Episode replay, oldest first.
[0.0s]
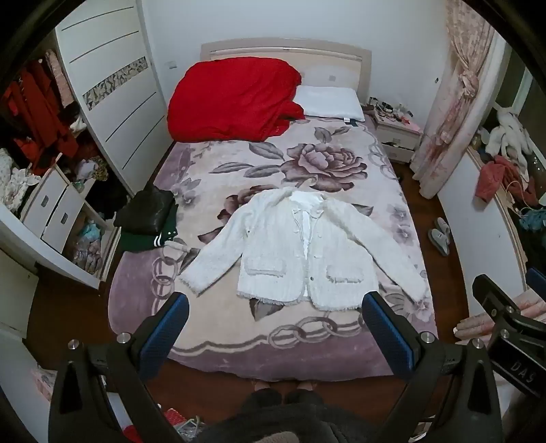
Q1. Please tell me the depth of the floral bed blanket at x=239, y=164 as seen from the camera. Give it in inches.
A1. 41.5

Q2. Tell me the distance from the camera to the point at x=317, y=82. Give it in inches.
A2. 53.2

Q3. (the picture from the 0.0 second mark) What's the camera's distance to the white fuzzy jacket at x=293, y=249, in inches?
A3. 30.3

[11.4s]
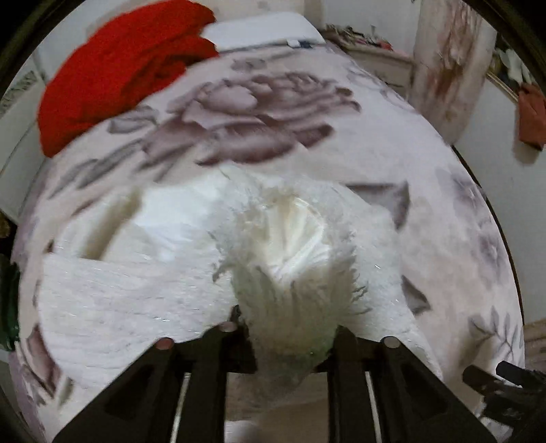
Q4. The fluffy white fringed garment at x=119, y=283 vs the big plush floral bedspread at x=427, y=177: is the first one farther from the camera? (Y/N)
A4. N

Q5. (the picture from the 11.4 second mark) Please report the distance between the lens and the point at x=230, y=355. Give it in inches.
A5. 3.0

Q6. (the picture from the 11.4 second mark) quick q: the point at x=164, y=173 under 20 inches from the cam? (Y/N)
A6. Y

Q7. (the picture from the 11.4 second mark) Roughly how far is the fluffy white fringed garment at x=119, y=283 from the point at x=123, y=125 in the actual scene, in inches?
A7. 18.8

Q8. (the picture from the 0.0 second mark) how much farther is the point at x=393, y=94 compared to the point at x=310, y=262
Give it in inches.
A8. 23.8

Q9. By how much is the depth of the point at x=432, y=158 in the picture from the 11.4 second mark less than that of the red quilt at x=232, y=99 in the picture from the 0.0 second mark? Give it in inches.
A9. 30.3

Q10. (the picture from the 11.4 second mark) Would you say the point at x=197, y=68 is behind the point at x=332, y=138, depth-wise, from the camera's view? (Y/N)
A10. Y

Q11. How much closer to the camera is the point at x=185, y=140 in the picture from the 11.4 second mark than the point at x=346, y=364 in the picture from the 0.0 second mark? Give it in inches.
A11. 9.5

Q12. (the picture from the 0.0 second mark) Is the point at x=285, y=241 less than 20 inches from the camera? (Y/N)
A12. N

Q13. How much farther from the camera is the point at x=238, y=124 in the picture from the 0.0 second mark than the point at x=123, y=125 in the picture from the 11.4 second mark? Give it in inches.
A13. 26.4

